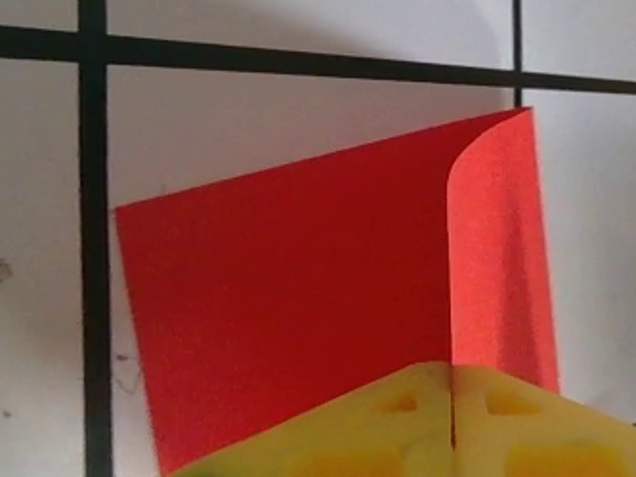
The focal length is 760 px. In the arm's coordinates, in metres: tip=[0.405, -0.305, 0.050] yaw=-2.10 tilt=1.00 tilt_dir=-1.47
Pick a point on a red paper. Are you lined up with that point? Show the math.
Red paper: at (283, 298)
Where the gripper would land if lowered straight down: (327, 376)
Offset right in the picture ≈ -0.007 m
Offset up in the picture ≈ 0.011 m
Picture right, in the arm's axes = (cos(yaw), sin(yaw)) = (cos(-2.10), sin(-2.10)) = (-0.505, -0.863)
Picture up, in the arm's axes = (-sin(yaw), cos(yaw)) = (0.863, -0.505)
Move = offset right × picture right + offset up × picture up = -0.007 × (-0.505, -0.863) + 0.011 × (0.863, -0.505) = (0.013, 0.000) m
Goal = tip + move = (0.405, -0.305) + (0.013, 0.000) = (0.418, -0.305) m
Length of the move = √(0.013² + 0.000²) = 0.013 m
Lined up (within 0.02 m)? 0.013 < 0.02, so yes
